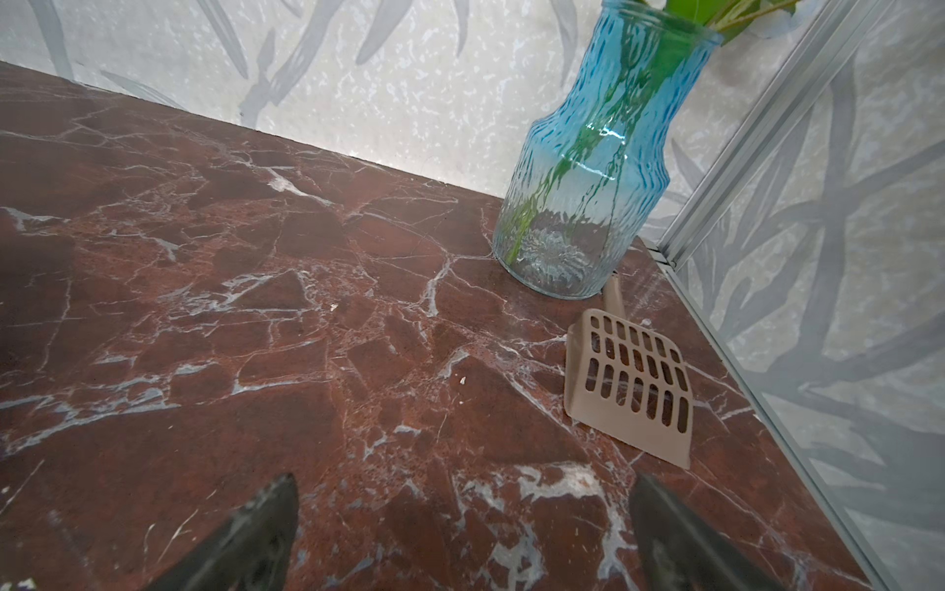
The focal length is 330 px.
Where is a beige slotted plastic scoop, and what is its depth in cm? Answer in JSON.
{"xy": [628, 395], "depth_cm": 22.6}
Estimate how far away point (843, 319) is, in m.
0.306
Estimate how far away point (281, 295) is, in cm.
23.2
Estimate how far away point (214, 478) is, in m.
0.149
